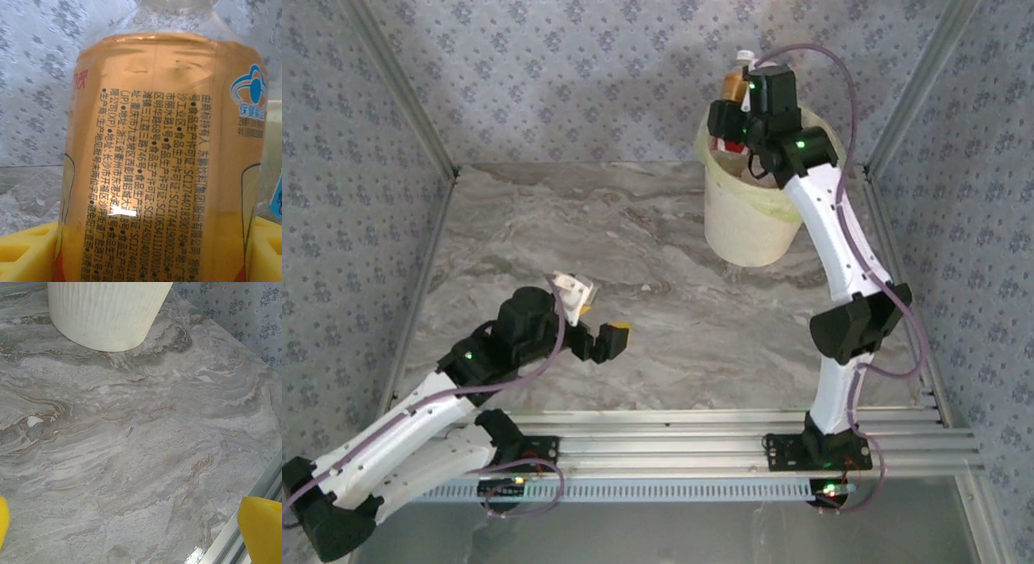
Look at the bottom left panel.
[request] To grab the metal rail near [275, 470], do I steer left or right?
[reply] right
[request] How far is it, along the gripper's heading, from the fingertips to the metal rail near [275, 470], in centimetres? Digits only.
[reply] 26.9
